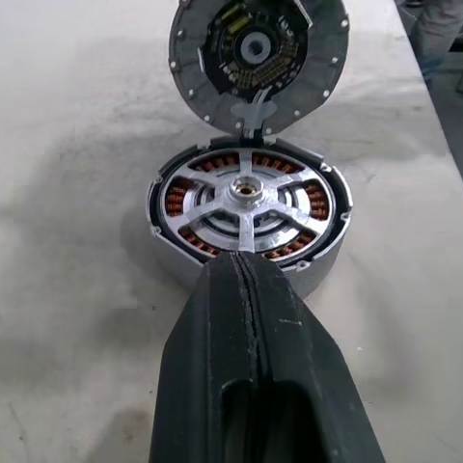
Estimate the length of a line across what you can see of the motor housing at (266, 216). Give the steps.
Physical size ≈ 8.9 cm
Endpoints: (146, 206), (349, 223)
Apparent size = sqrt((349 - 146)^2 + (223 - 206)^2) = 204 px
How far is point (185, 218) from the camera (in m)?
0.166
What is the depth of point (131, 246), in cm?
19.4
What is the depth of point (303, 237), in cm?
15.4
